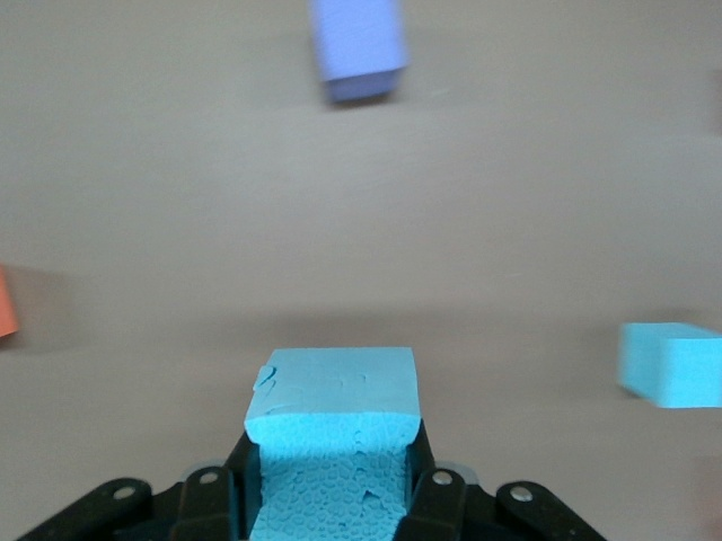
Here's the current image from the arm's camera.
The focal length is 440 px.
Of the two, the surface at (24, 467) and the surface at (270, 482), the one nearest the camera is the surface at (270, 482).
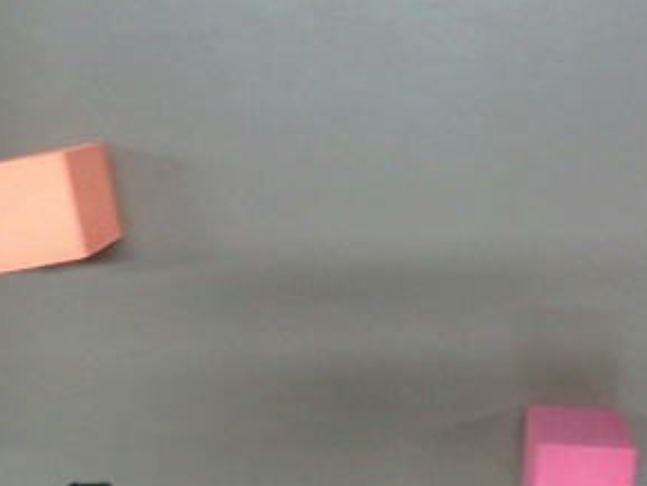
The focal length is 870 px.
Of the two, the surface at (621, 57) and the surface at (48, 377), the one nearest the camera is the surface at (621, 57).
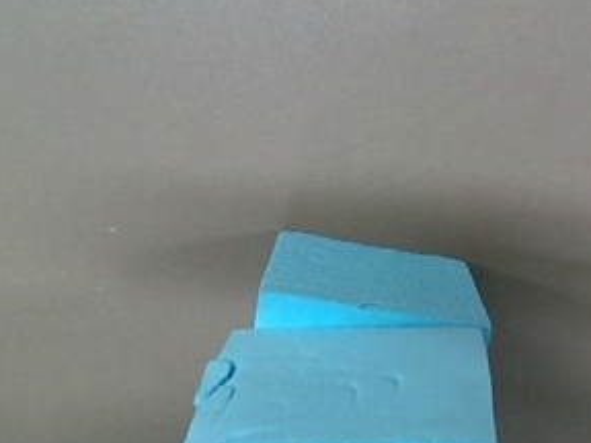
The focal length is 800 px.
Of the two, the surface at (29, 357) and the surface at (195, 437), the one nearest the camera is the surface at (195, 437).
